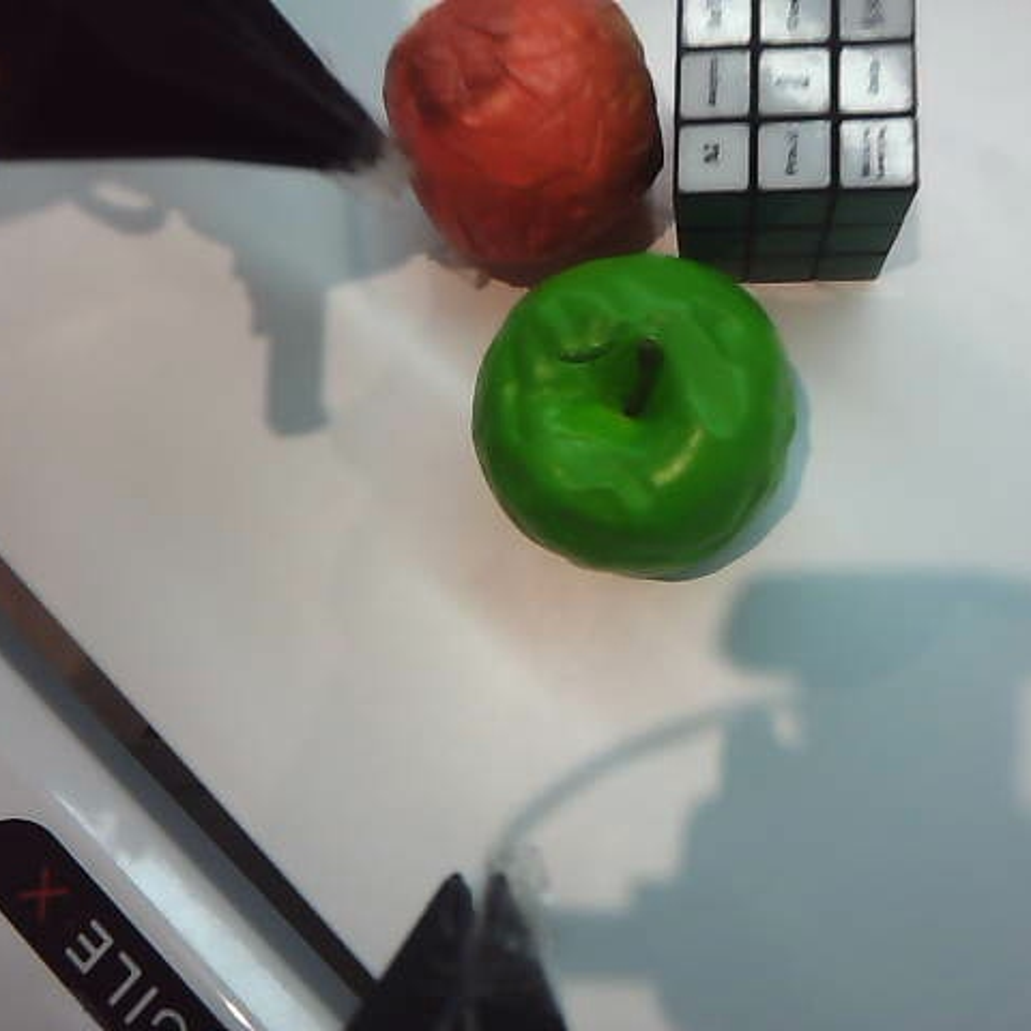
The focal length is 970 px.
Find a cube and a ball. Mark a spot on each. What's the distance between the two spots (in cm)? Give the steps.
Cube: pixel (795, 134), depth ≈ 23.2 cm
Ball: pixel (523, 129), depth ≈ 22.9 cm
Gap across the image ≈ 6.4 cm
Depth gap = 23.2 − 22.9 = 0.3 cm
Distance = √(gap across the image² + depth gap²) = √(6.4² + 0.3²) = 6.4 cm
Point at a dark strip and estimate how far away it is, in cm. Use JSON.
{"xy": [136, 733], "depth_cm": 29.4}
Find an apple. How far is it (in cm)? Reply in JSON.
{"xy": [636, 411], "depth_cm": 22.2}
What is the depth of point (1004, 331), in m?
0.277
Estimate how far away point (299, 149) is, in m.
0.229
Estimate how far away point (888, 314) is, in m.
0.282
